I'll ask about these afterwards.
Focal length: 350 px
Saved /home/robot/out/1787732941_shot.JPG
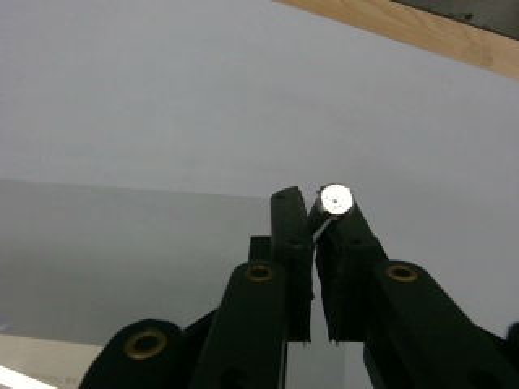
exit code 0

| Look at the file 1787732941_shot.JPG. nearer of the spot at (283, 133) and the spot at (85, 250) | The spot at (85, 250) |
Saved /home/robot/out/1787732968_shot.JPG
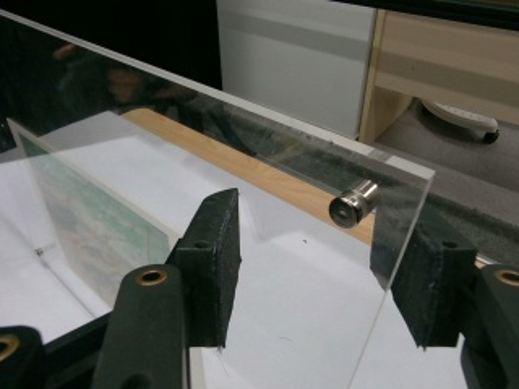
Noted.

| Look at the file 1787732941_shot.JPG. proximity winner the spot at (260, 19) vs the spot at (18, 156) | The spot at (18, 156) |
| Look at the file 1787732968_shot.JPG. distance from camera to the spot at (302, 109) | 156.9 cm |
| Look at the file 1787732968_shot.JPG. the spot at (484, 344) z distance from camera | 6.3 cm |
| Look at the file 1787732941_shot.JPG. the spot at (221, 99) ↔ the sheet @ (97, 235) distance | 10.5 cm |
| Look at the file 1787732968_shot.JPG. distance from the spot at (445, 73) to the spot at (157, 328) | 132.6 cm |
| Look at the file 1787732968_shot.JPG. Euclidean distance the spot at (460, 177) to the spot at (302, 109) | 71.5 cm |
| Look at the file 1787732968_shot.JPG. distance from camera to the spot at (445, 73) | 113.9 cm |
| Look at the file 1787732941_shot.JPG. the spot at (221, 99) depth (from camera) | 21.9 cm |
